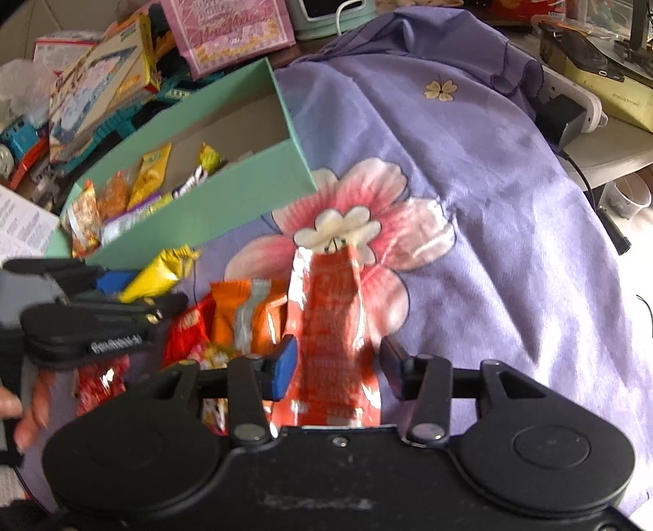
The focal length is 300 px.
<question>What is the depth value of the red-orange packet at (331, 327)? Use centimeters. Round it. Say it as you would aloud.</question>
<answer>Fifteen centimetres</answer>
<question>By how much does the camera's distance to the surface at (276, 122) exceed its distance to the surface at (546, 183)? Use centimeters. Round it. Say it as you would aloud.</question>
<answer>Twelve centimetres</answer>
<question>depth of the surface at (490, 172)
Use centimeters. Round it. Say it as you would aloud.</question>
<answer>Twenty-two centimetres</answer>
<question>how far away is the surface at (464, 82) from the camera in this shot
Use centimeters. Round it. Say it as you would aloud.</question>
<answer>Twenty-seven centimetres</answer>
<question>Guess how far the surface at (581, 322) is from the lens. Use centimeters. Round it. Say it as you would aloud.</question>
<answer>Fifteen centimetres</answer>
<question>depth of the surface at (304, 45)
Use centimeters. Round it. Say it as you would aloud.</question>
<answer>Forty-seven centimetres</answer>
